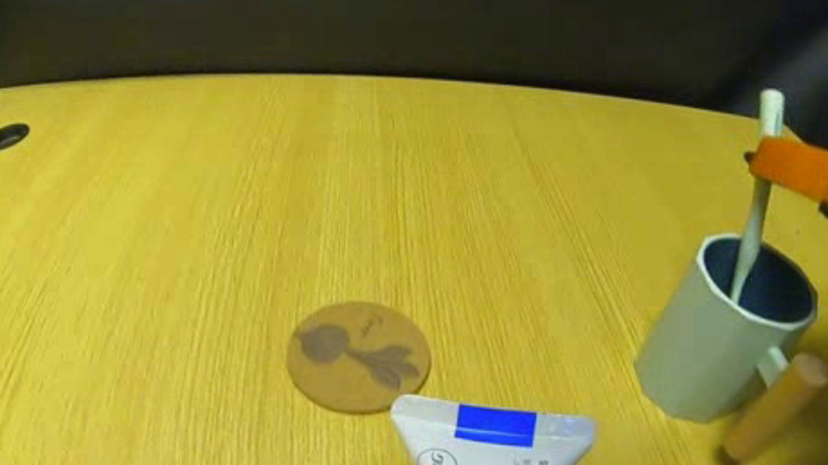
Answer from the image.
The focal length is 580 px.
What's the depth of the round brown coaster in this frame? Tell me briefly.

Close to 32.5 cm.

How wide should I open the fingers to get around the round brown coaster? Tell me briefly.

It measures about 8.2 cm.

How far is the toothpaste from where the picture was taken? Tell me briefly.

Roughly 13.4 cm.

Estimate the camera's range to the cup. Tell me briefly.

The depth is 27.6 cm.

